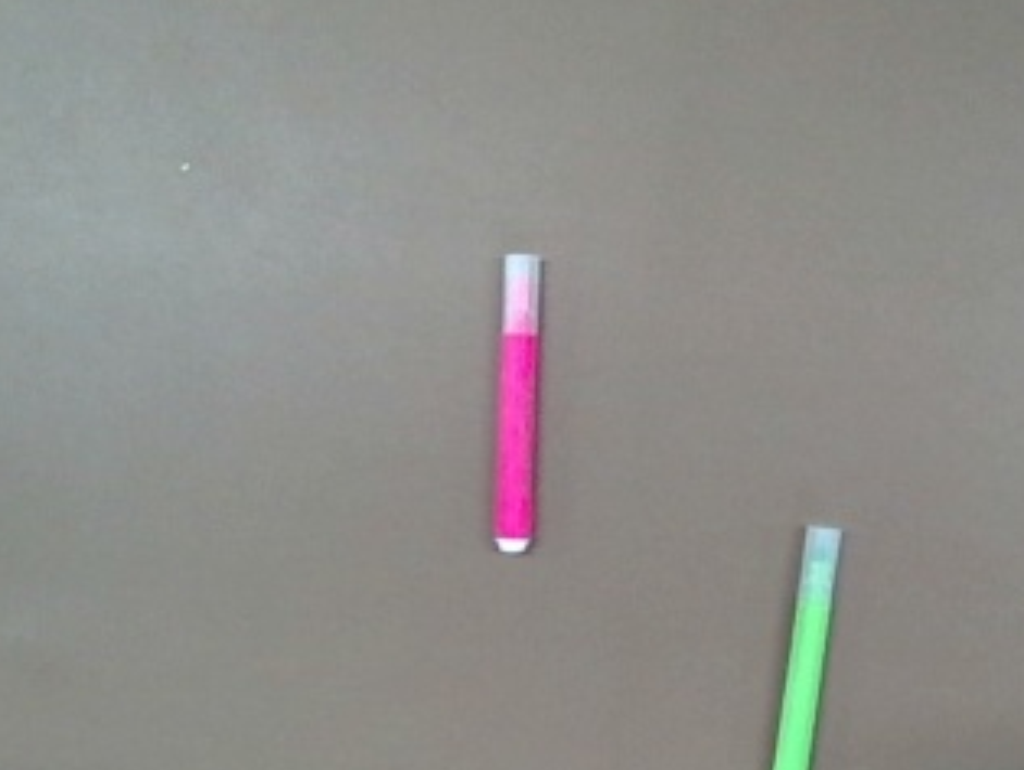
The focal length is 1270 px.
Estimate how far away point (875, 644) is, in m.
0.587
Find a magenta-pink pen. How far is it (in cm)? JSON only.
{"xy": [523, 269], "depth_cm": 56.2}
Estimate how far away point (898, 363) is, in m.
0.575
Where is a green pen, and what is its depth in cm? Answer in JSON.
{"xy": [820, 549], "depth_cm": 57.6}
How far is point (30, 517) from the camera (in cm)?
57.6
